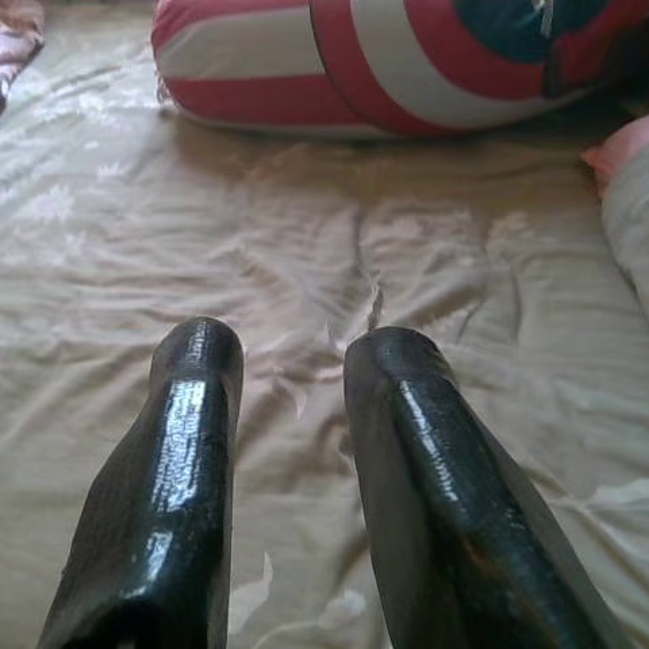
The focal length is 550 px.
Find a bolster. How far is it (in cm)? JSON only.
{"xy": [384, 68], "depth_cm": 63.2}
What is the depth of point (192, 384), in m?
0.075
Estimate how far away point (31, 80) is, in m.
0.996
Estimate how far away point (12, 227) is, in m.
0.651
